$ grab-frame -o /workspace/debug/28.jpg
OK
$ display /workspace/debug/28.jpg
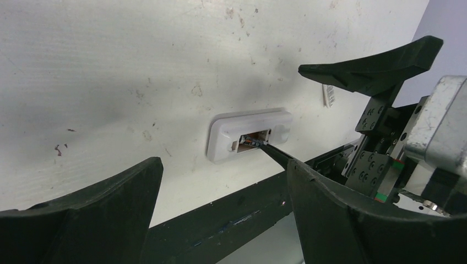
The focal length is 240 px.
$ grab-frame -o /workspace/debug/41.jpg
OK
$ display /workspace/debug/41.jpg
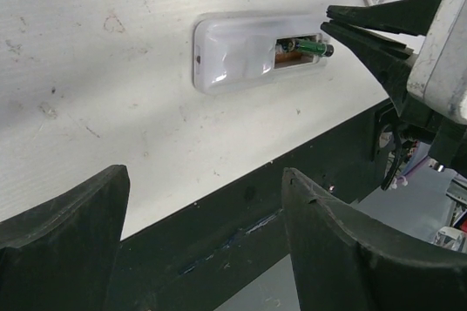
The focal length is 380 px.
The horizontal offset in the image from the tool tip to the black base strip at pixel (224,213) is 0.01 meters right.
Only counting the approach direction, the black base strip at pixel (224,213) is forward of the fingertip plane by 0.07 meters.
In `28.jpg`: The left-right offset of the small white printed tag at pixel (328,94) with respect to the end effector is 0.16 meters right.
